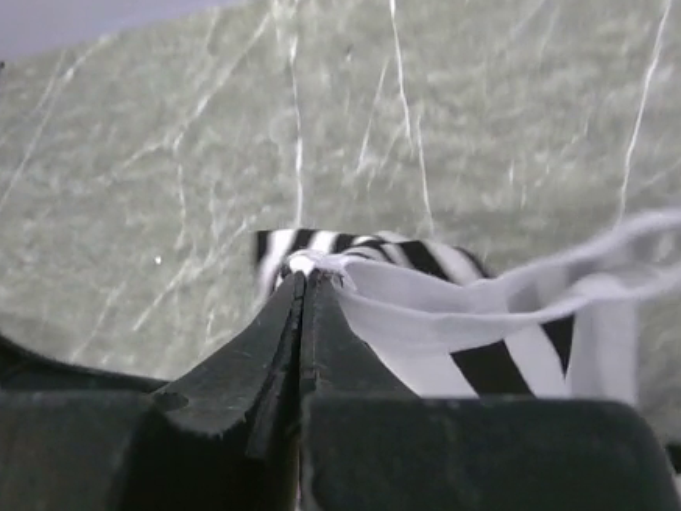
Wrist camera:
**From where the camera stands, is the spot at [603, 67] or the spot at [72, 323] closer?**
the spot at [603, 67]

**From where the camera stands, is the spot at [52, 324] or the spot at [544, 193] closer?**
the spot at [544, 193]

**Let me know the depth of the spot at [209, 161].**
567 mm

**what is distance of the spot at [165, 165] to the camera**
590 mm

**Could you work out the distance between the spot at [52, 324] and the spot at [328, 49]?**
378 mm

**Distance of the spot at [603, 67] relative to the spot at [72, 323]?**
514 mm

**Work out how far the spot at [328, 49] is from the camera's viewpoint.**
540 mm

